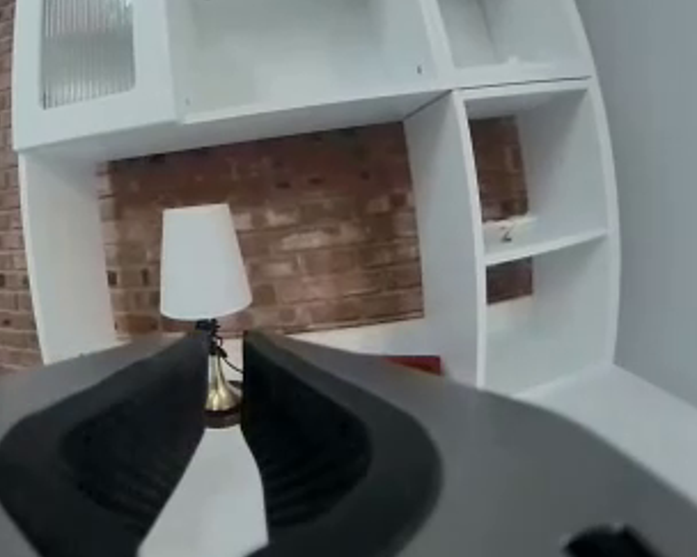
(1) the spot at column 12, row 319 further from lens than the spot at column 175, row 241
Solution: yes
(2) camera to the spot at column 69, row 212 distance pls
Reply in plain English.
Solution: The spot at column 69, row 212 sits about 0.510 m away.
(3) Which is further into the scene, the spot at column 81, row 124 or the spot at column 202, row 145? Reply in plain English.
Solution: The spot at column 202, row 145 lies farther out.
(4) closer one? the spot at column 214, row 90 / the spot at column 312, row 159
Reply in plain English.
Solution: It's the spot at column 214, row 90.
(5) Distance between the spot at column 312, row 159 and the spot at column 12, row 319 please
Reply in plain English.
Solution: Around 0.960 m.
